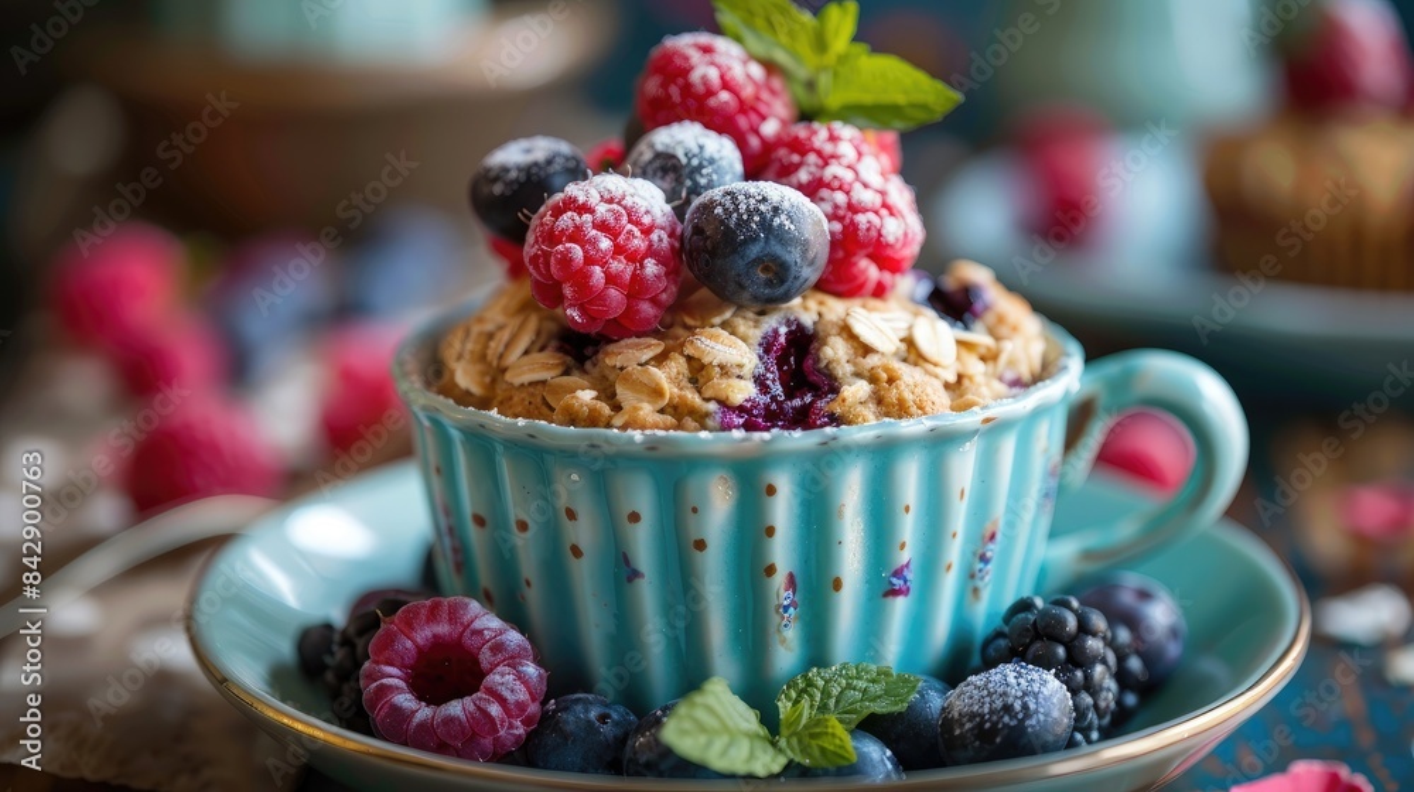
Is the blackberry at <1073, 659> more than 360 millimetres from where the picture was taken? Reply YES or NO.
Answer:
NO
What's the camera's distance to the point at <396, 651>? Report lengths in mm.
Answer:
240 millimetres
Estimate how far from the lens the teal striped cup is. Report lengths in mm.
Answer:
237 millimetres
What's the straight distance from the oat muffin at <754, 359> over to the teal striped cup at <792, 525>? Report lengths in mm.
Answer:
21 millimetres
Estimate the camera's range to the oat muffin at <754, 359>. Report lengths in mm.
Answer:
242 millimetres
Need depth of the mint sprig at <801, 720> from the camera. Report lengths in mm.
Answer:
231 millimetres
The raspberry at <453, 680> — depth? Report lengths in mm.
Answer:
244 millimetres
